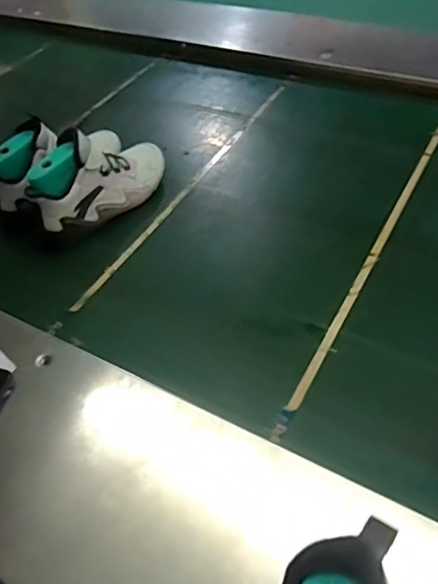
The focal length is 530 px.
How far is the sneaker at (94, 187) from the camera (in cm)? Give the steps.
Edges: (24, 178), (162, 178)
Physical span across the view: about 21.1 cm
Span in the image = 162 - 24 = 138 px
Distance = focal length * physical span / span in the image = 530 * 21.1 / 138 = 81.0 cm
